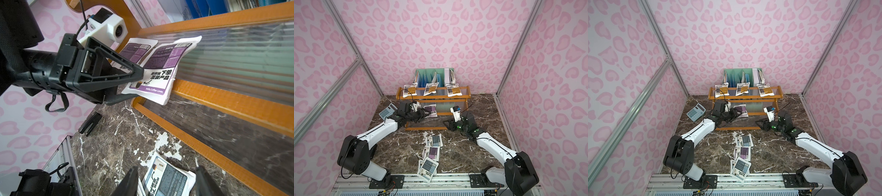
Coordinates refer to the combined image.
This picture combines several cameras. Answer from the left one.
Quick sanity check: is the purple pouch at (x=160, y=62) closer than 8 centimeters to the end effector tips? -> no
